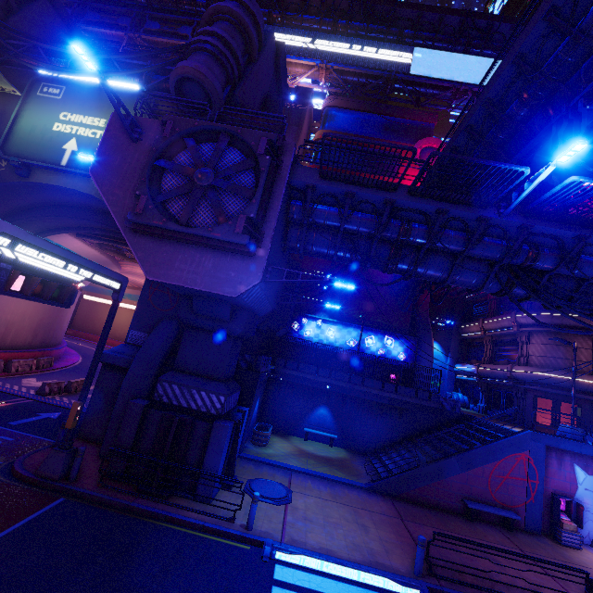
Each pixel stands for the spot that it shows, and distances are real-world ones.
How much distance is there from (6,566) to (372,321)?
91.3ft

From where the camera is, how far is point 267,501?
1159 centimetres

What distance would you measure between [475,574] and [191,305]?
1414 centimetres

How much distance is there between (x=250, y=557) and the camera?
8.67 m

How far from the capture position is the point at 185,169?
10016mm

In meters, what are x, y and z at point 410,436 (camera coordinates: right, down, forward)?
(8.26, 10.13, 21.41)

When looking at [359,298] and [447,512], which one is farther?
[359,298]

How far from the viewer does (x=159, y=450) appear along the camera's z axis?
1100 cm

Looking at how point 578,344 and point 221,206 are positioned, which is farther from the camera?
point 578,344

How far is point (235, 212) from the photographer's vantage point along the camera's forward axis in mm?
10031

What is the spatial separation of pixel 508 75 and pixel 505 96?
3.62 ft

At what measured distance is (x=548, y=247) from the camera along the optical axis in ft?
39.5

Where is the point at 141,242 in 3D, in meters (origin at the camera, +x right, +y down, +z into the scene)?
(-5.45, -1.90, 10.41)

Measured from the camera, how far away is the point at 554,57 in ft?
31.9

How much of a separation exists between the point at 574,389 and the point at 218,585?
66.5ft

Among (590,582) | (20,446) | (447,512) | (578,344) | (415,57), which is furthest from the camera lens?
(415,57)

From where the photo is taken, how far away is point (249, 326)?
1345cm

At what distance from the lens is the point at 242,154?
1049cm

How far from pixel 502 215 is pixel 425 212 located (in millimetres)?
2558

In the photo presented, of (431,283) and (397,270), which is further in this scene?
(431,283)

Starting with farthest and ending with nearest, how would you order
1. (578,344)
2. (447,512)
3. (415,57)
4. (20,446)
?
1. (415,57)
2. (578,344)
3. (447,512)
4. (20,446)

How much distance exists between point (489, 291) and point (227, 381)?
1226 cm

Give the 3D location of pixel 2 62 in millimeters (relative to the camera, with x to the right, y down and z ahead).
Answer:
(-18976, -15091, 19125)
